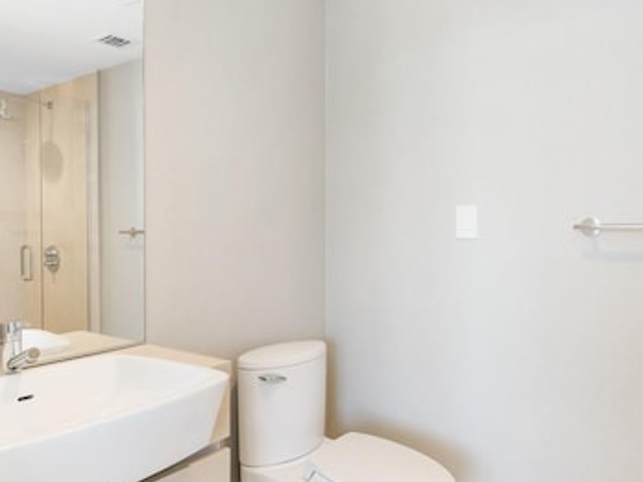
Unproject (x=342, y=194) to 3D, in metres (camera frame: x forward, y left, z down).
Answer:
(2.17, -0.09, -0.20)

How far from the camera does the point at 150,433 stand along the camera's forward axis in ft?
3.12

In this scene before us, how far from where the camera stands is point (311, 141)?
7.04 ft

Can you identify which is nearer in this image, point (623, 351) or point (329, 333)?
point (623, 351)

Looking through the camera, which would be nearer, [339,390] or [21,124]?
[21,124]

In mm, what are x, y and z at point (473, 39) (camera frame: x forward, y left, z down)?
(1812, -554, -733)

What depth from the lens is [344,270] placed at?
2169 millimetres

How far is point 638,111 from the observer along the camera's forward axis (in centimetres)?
152

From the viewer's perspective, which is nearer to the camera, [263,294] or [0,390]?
[0,390]

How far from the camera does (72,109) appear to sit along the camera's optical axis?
144 centimetres

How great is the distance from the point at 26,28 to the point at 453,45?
4.57 feet

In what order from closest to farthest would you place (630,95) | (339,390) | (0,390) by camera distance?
(0,390)
(630,95)
(339,390)

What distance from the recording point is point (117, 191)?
1510 mm

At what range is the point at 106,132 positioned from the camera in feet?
4.85

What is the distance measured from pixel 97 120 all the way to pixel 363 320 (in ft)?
4.13

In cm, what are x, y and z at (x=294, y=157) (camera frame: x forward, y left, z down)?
(206, 11, -34)

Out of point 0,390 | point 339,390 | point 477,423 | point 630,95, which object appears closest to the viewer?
point 0,390

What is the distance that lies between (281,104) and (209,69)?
365 millimetres

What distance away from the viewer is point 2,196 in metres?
1.30

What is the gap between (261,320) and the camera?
6.31 feet

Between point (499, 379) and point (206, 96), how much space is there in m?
1.43

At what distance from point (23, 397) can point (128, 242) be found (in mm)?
518

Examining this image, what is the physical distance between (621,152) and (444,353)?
91cm
